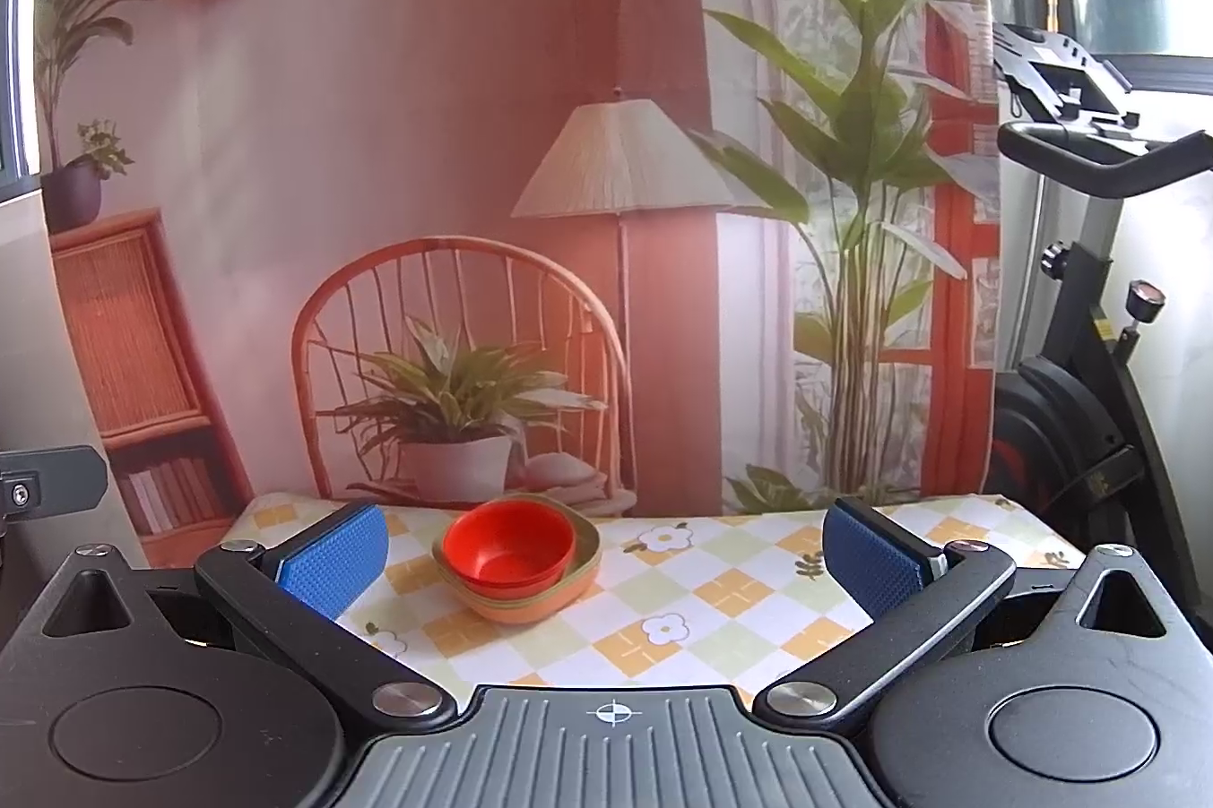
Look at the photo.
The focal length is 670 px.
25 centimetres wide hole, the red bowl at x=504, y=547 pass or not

yep

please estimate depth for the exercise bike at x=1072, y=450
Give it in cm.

roughly 76.1 centimetres

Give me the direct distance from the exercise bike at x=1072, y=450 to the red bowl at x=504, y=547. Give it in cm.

roughly 76.1 centimetres

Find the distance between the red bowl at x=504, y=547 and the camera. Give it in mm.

roughly 630 millimetres

